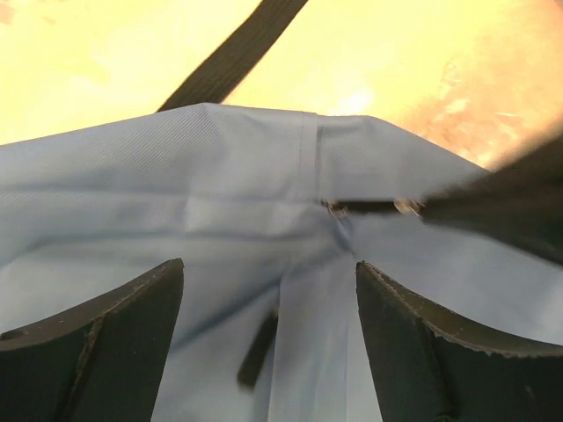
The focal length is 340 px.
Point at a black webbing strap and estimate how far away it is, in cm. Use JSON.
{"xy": [225, 68], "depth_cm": 23.7}
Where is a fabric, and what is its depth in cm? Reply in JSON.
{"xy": [215, 186], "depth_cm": 21.7}
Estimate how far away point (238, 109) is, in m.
0.218
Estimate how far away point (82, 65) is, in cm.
22.9
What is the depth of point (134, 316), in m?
0.100
